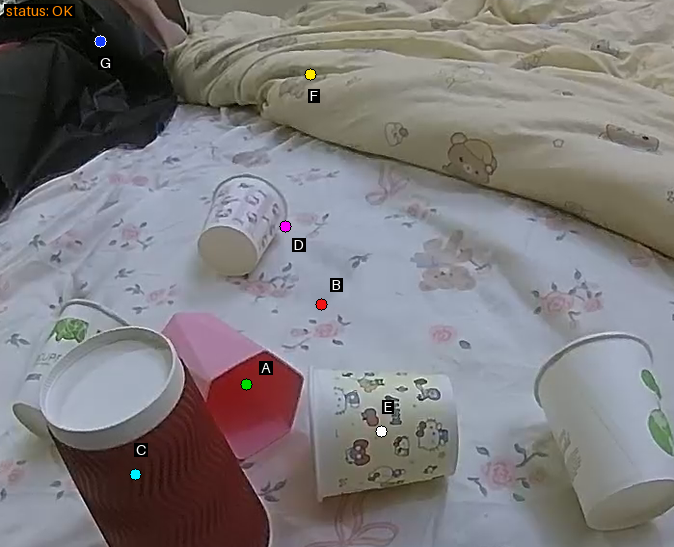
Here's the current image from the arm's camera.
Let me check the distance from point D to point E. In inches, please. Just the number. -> 12.9
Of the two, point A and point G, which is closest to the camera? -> point A
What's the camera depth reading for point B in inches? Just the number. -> 18.1
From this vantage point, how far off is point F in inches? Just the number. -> 30.2
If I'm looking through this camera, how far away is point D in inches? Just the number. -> 22.3
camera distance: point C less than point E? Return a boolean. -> True
